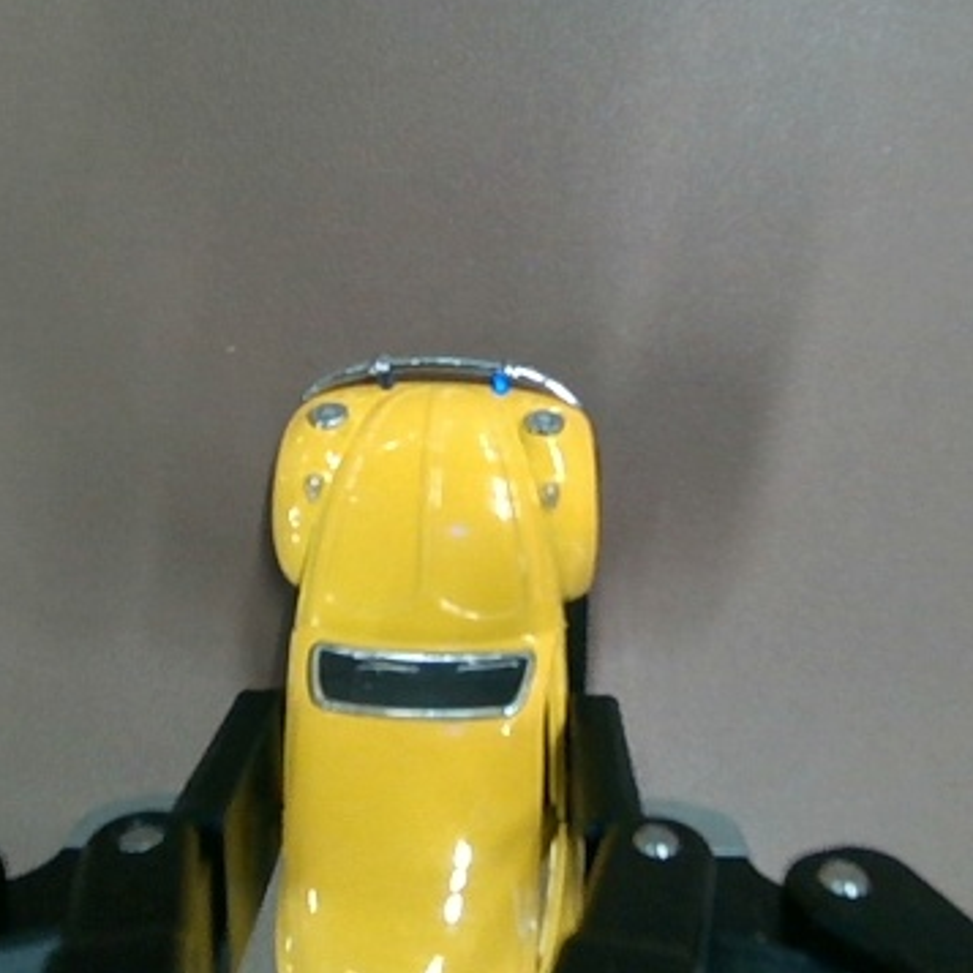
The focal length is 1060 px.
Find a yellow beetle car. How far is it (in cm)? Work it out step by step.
Pixel: (437, 475)
Edges: (287, 688), (568, 688)
Span in the image = 568 - 287 = 281 px
True span ≈ 3.6 cm
Depth = focal length · true span / span in the image = 1060 · 3.6 / 281 = 13.6 cm
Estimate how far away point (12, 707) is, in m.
0.165
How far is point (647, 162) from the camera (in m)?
0.162
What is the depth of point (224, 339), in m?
0.162
